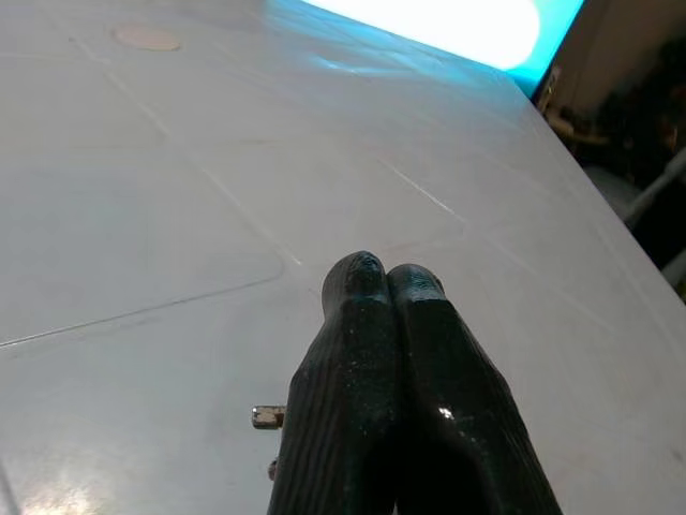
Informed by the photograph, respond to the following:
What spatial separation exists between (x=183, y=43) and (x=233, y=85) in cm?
8.0

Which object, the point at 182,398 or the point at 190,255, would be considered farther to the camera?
the point at 190,255

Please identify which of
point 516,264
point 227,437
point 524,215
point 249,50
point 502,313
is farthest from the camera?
point 249,50

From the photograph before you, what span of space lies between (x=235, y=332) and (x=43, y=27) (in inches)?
11.36

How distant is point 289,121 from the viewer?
29.0 centimetres

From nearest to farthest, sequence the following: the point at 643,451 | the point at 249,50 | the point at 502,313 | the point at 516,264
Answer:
the point at 643,451
the point at 502,313
the point at 516,264
the point at 249,50

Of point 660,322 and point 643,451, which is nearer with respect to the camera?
point 643,451

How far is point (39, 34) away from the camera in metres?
0.281

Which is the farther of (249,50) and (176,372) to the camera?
(249,50)

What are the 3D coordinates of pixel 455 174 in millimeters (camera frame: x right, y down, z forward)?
(79, -57, 305)

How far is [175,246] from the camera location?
16.8 centimetres

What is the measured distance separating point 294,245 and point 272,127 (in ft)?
0.386

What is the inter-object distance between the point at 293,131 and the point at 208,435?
20.8 cm

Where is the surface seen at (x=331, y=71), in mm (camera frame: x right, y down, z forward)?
(-12, -175, 409)

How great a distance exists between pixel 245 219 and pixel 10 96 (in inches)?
5.55

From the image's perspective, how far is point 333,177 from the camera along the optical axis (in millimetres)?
248

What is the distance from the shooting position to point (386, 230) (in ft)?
0.731

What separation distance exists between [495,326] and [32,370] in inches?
6.64

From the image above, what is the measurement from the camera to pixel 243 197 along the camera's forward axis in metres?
0.206

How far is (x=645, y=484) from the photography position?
151 mm

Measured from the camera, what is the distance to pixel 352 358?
6.1 centimetres

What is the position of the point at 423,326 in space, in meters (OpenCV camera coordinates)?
(0.013, 0.011, 0.068)

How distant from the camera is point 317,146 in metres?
0.274
